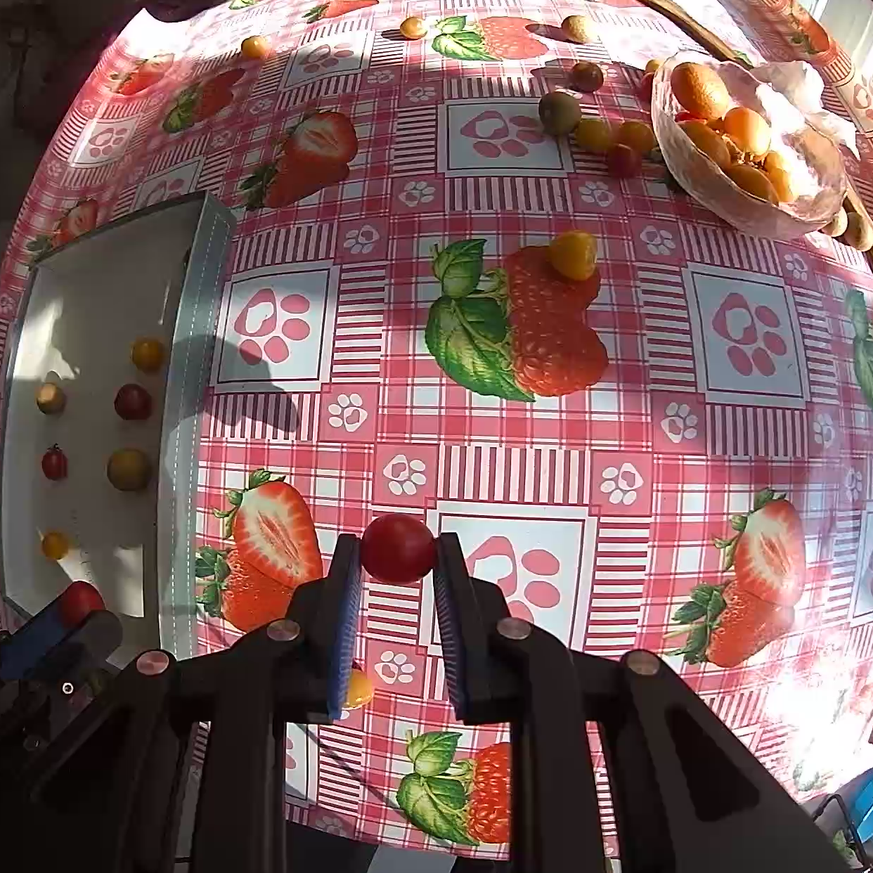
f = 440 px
Query: In the photo, is the red tomato located at (399,547) further right or further left than the yellow fruit located at (575,249)?
Result: left
Query: Does the red tomato located at (399,547) have to move farther from or closer to the camera to get to the yellow fruit located at (575,249)?
Result: farther
Query: Is the width of the red tomato located at (399,547) too great for fingers that open to 0.4 inches? Reply YES or NO.
Result: YES
